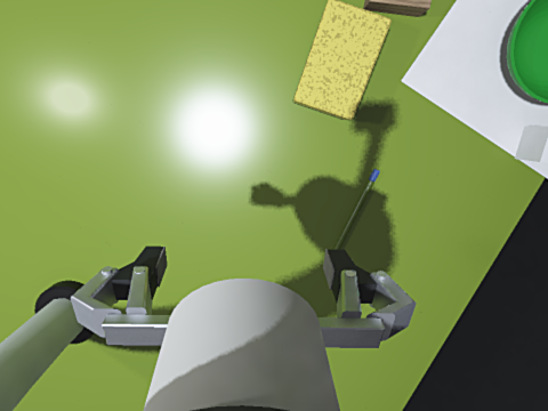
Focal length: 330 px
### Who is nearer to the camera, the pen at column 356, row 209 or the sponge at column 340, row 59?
The sponge.

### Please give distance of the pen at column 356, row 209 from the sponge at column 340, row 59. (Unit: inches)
6.7 inches.

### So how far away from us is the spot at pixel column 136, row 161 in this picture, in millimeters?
397 millimeters.

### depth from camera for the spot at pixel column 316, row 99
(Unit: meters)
0.342 meters.

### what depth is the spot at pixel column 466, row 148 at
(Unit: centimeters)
39.5 centimeters.

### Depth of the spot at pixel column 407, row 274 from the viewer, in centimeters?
43.3 centimeters.

